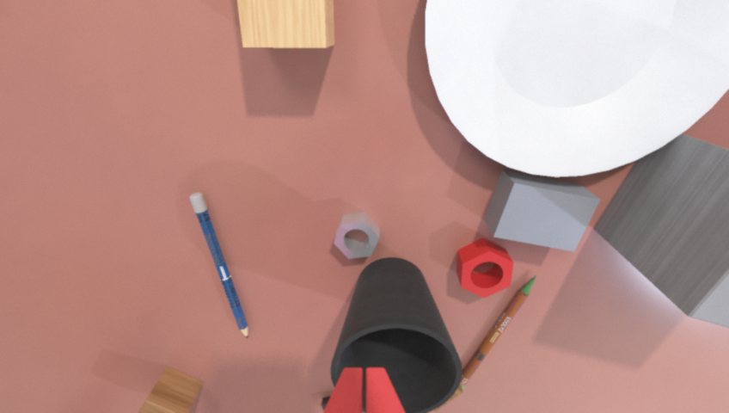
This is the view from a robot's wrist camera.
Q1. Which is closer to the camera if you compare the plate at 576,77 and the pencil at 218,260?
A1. the plate

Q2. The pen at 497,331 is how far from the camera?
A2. ~277 mm

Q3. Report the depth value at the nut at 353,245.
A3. ~250 mm

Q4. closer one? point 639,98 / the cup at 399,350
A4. point 639,98

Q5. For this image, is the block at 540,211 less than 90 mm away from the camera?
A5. no

